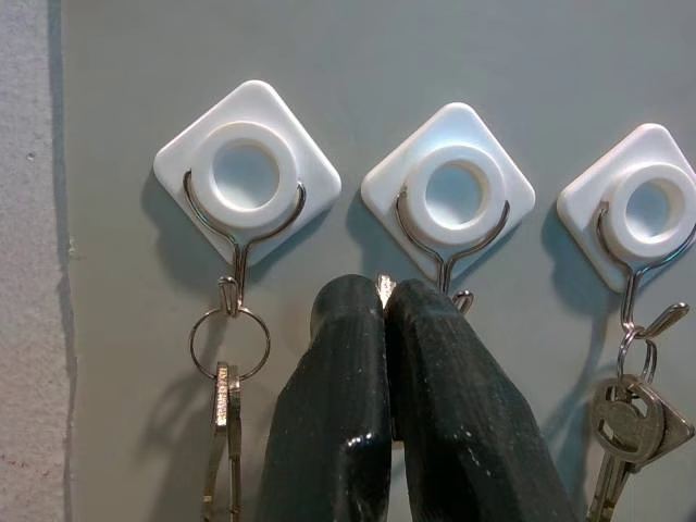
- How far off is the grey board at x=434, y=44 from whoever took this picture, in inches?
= 4.9
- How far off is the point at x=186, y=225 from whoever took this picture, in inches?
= 4.8
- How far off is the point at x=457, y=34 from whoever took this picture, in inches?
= 4.9
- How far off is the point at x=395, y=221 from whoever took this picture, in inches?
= 4.9
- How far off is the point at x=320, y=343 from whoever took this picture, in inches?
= 2.9
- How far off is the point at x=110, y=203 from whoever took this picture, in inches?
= 4.8
